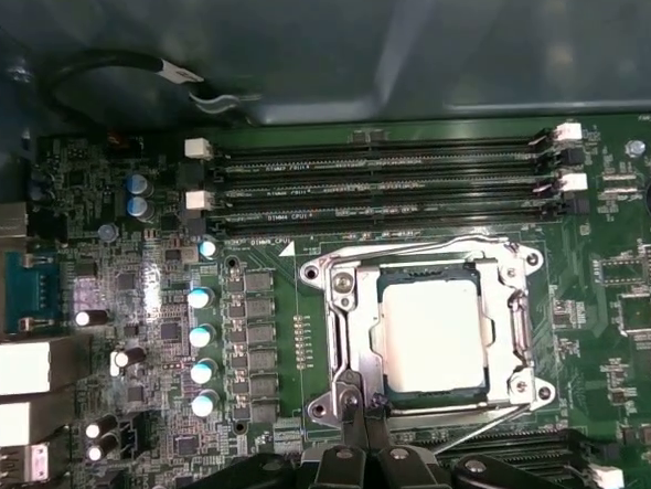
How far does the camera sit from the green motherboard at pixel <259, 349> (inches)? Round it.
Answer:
7 inches
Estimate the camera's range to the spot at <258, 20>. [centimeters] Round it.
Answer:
12 centimeters
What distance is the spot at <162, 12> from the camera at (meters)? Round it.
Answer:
0.12 meters
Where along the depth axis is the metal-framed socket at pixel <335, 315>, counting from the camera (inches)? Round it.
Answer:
7 inches
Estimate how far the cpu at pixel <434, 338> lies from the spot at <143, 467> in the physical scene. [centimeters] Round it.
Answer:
13 centimeters
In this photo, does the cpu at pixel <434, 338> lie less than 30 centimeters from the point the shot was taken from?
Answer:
yes
